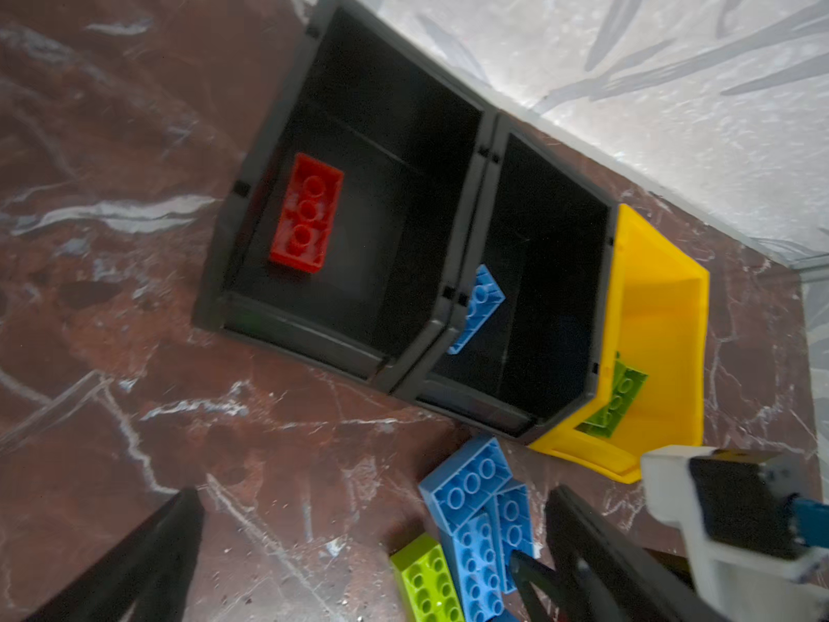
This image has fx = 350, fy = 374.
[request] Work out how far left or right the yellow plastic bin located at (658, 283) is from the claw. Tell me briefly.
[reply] Close to 10 in right.
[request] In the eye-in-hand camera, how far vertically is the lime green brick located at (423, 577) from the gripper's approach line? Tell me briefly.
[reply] You need 6 in down.
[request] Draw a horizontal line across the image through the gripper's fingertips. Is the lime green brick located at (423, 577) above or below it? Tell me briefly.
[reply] The lime green brick located at (423, 577) appears below the gripper's fingertips in the image.
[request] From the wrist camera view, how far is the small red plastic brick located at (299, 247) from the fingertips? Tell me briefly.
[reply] 6 in.
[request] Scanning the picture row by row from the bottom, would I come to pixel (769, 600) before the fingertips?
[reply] Yes.
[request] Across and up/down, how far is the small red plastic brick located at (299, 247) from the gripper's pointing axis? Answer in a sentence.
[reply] It's 2 in left and 1 in up in the gripper's frame.
